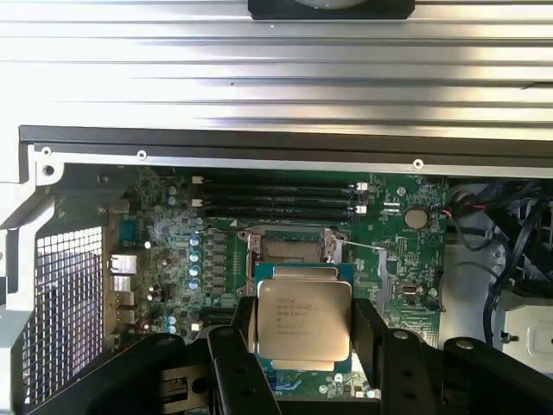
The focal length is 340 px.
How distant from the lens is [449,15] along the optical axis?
31.5cm

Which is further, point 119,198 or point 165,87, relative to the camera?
point 165,87

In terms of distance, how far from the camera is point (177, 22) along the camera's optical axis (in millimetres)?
331

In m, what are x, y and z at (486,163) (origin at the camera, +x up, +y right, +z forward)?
(0.024, 0.105, 0.168)

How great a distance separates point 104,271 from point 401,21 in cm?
35.8

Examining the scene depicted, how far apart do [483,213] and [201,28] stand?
0.329 m

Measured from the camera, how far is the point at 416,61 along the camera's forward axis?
32.4cm

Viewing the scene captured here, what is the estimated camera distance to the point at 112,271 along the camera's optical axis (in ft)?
1.002

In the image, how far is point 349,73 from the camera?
0.328 meters

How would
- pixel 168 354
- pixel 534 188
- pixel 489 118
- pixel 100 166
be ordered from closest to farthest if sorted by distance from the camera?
pixel 168 354 → pixel 100 166 → pixel 534 188 → pixel 489 118

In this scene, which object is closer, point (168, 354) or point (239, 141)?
point (168, 354)

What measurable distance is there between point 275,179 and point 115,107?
6.97 inches

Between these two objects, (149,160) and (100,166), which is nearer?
(149,160)

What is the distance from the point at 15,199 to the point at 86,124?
0.058 metres

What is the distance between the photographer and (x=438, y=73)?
1.061ft

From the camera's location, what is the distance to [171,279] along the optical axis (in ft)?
1.091

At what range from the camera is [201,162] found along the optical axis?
17.3 centimetres

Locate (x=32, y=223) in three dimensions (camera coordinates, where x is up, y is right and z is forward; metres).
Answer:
(-0.007, -0.140, 0.194)

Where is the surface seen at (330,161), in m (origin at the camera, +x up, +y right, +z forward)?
(0.025, 0.027, 0.170)

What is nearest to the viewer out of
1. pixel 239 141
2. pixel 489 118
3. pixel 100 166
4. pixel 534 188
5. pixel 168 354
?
pixel 168 354

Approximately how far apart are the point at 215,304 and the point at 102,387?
26.0cm

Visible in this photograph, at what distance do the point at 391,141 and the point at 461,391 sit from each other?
0.369 feet

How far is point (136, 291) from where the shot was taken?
1.062 feet
